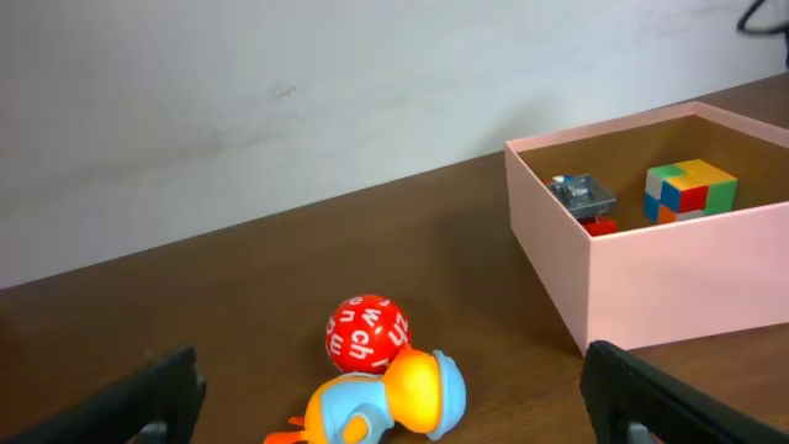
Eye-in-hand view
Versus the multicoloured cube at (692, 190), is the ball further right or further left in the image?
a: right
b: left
b: left
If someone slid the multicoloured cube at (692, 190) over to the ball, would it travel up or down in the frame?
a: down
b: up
a: down
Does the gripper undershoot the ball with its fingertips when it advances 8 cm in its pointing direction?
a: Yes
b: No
a: Yes
